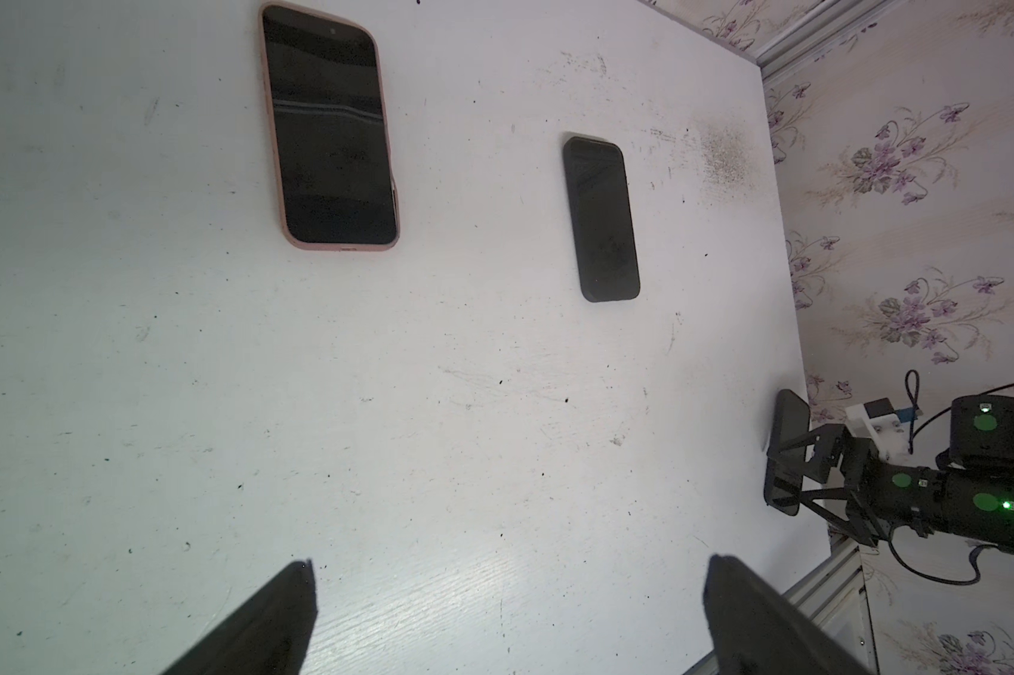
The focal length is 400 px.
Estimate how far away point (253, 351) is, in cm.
24.5
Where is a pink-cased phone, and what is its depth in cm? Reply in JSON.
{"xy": [352, 247], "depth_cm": 27.5}
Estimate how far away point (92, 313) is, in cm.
21.0
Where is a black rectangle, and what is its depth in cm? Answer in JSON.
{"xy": [595, 162], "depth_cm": 40.0}
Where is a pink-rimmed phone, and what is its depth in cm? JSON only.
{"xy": [320, 53], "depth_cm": 27.1}
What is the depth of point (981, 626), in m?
0.543
